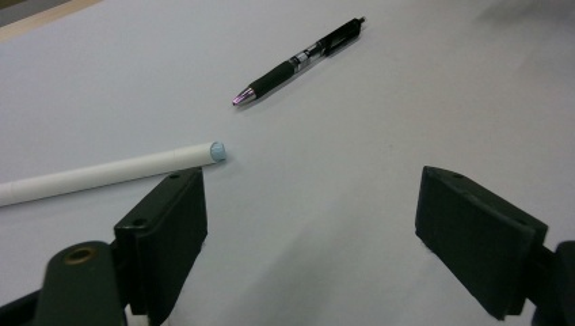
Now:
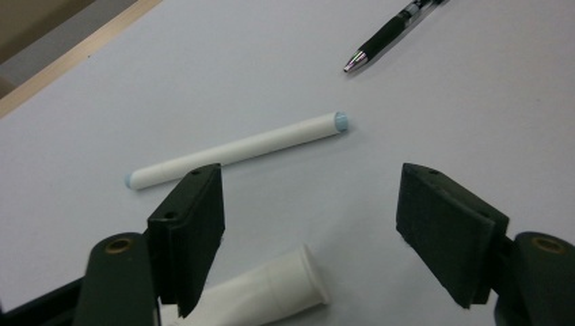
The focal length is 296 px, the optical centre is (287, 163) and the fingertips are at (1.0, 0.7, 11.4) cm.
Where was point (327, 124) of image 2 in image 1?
[203, 153]
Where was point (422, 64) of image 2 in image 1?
[305, 106]
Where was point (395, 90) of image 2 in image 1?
[277, 126]
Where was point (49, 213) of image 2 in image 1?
out of view
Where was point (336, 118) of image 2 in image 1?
[214, 148]
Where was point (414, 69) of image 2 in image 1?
[297, 110]
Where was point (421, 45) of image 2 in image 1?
[307, 89]
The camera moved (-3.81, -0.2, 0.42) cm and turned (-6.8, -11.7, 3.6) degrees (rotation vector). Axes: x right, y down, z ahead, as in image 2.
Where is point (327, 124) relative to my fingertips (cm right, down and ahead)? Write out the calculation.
Match in image 1: (203, 153)
Lens distortion: small
With the camera's turn undone = (203, 153) rotated by (6.8, 11.7, -3.6) degrees = (264, 122)
Shift in x = 264 - 327 = -63 px
Pixels from centre = 264 - 287 = -23 px
Depth = (focal length * move right - pixels from centre * move ahead) / shift = (296 * (-3.81) - (-23) * 0.42) / (-63) = (-1127.76 - (-9.66)) / (-63) = -1118.1 / (-63) = 17.7 cm
Right of the camera = (x - centre x) * depth / focal length = (327 - 287) * 17.7 / 296 = 2.4 cm
Down from the camera = (y - centre y) * depth / focal length = (124 - 163) * 17.7 / 296 = -2.3 cm
From the fingertips = (right, down, depth) - fingertips = (2.4, -2.3, 17.7) - (1.0, 0.7, 11.4) = (1.4, -3.0, 6.3) cm
Would the fingertips close on that exact spot? no
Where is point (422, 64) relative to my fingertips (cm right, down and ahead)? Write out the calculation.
Match in image 1: (305, 106)
Lens distortion: small
With the camera's turn undone = (305, 106) rotated by (6.8, 11.7, -3.6) degrees = (364, 63)
Shift in x = 364 - 422 = -58 px
Pixels from centre = 364 - 287 = 77 px
Depth = (focal length * move right - pixels from centre * move ahead) / shift = (296 * (-3.81) - 77 * 0.42) / (-58) = (-1127.76 - 32.34) / (-58) = -1160.1 / (-58) = 20.0 cm
Right of the camera = (x - centre x) * depth / focal length = (422 - 287) * 20.0 / 296 = 9.1 cm
Down from the camera = (y - centre y) * depth / focal length = (64 - 163) * 20.0 / 296 = -6.7 cm
From the fingertips = (right, down, depth) - fingertips = (9.1, -6.7, 20.0) - (1.0, 0.7, 11.4) = (8.1, -7.4, 8.6) cm
Would the fingertips close on that exact spot? no
